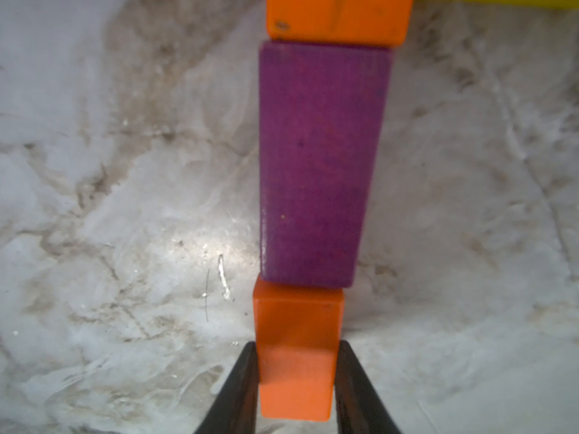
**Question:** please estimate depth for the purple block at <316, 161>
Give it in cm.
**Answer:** 6.0

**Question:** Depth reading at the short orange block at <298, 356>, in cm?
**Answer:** 8.5

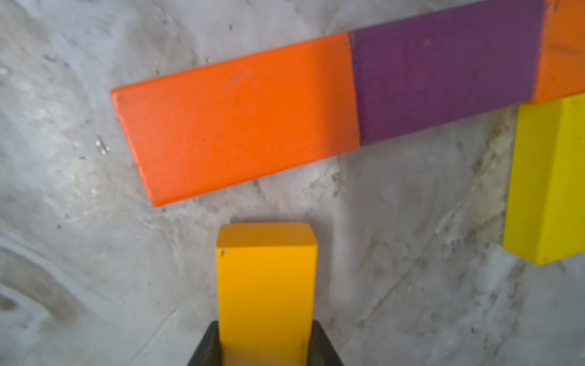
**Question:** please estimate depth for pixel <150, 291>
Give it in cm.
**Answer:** 8.4

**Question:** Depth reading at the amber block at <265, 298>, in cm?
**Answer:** 7.4

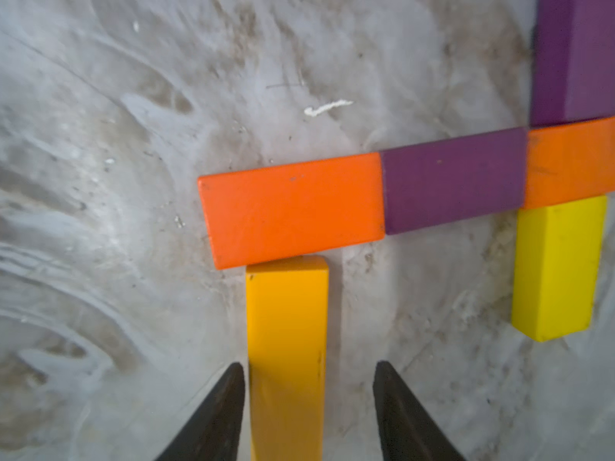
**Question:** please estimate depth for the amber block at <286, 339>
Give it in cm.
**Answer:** 9.5

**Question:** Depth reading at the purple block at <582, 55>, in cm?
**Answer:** 9.1

